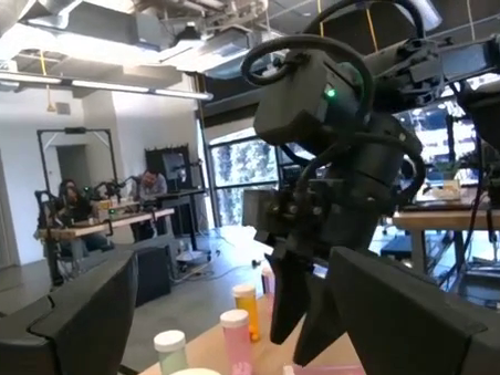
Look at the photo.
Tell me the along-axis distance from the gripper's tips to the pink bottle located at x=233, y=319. 7.1in
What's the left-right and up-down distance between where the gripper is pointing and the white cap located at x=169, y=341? left 1.4in and down 6.2in
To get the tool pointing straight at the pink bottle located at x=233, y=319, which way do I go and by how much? right 0.8in and down 6.3in
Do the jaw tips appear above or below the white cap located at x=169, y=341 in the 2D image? above
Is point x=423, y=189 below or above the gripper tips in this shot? above
